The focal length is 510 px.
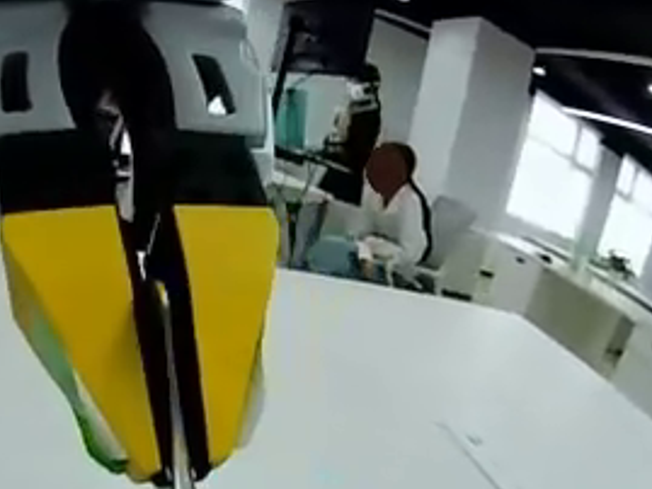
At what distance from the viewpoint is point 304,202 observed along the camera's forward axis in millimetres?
2456

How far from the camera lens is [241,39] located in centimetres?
14.1

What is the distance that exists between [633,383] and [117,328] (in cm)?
277.0

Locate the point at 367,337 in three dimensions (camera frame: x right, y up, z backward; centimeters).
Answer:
(5.7, -12.3, -68.6)

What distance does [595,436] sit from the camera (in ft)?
2.037

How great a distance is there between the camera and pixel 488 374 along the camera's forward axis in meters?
0.705

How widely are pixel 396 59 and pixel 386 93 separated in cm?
38.2

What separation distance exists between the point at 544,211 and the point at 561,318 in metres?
2.784

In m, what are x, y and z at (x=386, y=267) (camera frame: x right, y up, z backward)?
(0.275, -0.096, -2.333)

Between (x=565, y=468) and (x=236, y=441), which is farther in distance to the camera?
(x=565, y=468)

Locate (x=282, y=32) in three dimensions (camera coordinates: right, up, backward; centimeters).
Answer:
(-13.4, 92.7, -209.2)

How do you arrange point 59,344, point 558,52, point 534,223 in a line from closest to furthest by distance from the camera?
point 59,344 → point 558,52 → point 534,223

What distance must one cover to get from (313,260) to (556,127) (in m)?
4.278

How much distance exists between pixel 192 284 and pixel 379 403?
0.456 m

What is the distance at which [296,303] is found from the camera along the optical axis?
74.2cm

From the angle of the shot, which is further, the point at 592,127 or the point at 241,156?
the point at 592,127

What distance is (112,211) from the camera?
0.285ft

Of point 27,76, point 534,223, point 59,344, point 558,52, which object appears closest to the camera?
point 59,344

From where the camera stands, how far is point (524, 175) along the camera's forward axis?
5.213 meters

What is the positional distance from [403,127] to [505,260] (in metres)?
2.059

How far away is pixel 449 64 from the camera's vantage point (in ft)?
14.101

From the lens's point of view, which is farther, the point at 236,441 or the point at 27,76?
the point at 27,76

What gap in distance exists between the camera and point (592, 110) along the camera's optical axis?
5.232 meters
